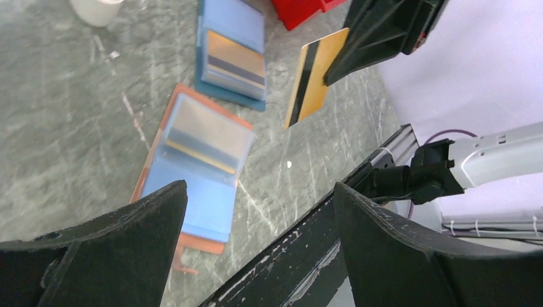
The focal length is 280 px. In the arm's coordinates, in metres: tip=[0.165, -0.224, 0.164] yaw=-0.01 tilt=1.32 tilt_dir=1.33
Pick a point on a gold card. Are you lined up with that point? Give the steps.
Gold card: at (319, 52)
Spot straight below the gripper: (153, 213)
Offset right in the image ~ 0.046 m
Offset up in the image ~ 0.110 m
Image right, in the arm's axes = (cos(yaw), sin(yaw)) = (cos(-0.01), sin(-0.01)) = (1.000, -0.010)
Image up, in the arm's axes = (-sin(yaw), cos(yaw)) = (0.010, 1.000)
Move = offset right * image right + offset up * image up = 0.046 * (1.000, -0.010) + 0.110 * (0.010, 1.000) = (0.047, 0.110) m
Target = tip + move = (0.165, -0.224) + (0.047, 0.110) = (0.212, -0.114) m
Length of the move = sqrt(0.047**2 + 0.110**2) = 0.120 m
Lined up (within 0.02 m)? 0.120 >= 0.02, so no
